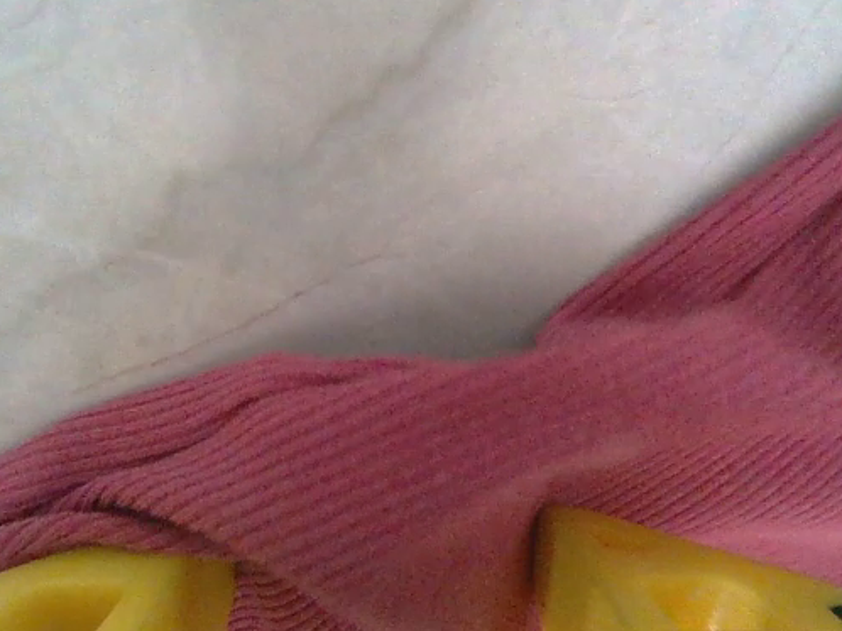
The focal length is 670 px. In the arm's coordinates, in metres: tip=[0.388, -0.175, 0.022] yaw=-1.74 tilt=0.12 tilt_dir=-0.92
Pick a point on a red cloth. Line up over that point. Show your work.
Red cloth: pixel (727, 395)
Going straight down, the gripper lands at: (383, 542)
Gap right in the picture ≈ 0.041 m
Gap up in the picture ≈ 0.026 m
Picture right, in the arm's axes = (cos(yaw), sin(yaw)) = (cos(-1.74), sin(-1.74)) = (-0.168, -0.986)
Picture up, in the arm's axes = (-sin(yaw), cos(yaw)) = (0.986, -0.168)
Move = gap right × picture right + gap up × picture up = 0.041 × (-0.168, -0.986) + 0.026 × (0.986, -0.168) = (0.019, -0.045) m
Target = tip + move = (0.388, -0.175) + (0.019, -0.045) = (0.407, -0.220) m
Length of the move = √(0.019² + (-0.045)²) = 0.049 m
Already lined up (within 0.02 m)? 0.049 ≥ 0.02, so no
